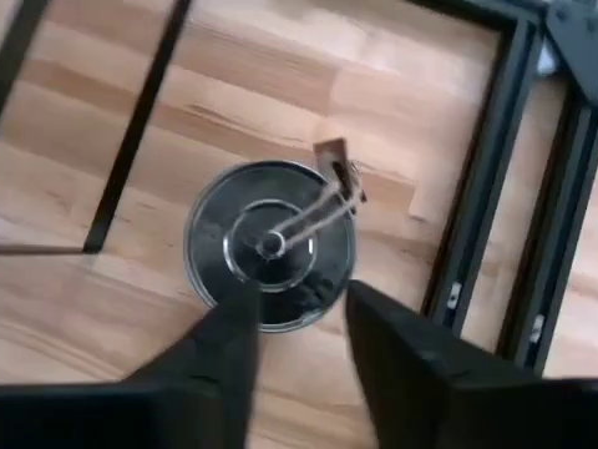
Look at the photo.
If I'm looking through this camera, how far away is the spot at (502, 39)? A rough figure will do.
I'd estimate 0.29 meters.

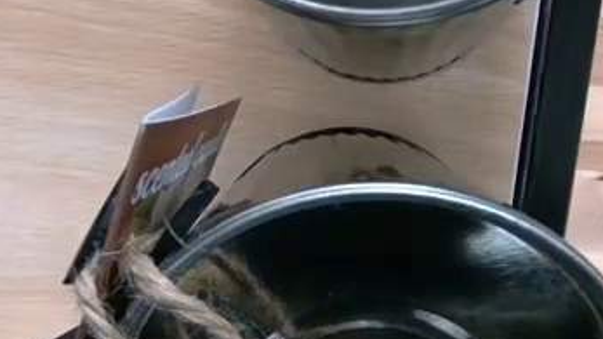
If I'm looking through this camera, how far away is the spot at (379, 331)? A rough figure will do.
I'd estimate 0.08 meters.

